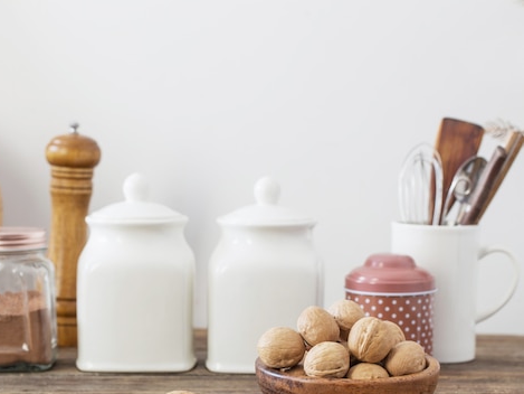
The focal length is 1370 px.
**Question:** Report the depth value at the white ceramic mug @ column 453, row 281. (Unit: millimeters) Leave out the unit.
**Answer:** 1335

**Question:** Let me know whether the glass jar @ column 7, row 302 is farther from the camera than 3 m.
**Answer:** No

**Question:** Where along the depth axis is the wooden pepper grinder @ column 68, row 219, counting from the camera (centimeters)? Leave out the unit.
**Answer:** 140.5

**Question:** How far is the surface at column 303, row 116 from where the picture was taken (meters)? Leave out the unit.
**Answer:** 1.505

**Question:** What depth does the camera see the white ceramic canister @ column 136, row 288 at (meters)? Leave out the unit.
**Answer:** 1.293

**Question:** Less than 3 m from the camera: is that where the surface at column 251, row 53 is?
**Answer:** Yes

